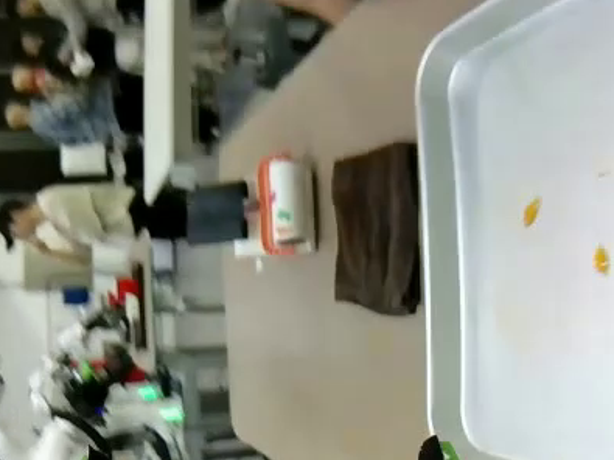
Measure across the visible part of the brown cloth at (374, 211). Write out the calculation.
Real span: about 16.9 cm
Edges: (373, 150), (378, 312)
Span in pixels = sqrt((378 - 373)^2 + (312 - 150)^2) = 162 px
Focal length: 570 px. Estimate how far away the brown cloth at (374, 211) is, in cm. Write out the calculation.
Distance from the camera = focal length * real span / span in pixels = 570 * 16.9 / 162 = 59.5 cm
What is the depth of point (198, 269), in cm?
337.0
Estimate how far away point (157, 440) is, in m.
2.681
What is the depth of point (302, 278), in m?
0.795
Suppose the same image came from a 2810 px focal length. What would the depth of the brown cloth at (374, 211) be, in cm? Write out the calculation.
Distance from the camera = focal length * real span / span in pixels = 2810 * 16.9 / 162 = 293.1 cm
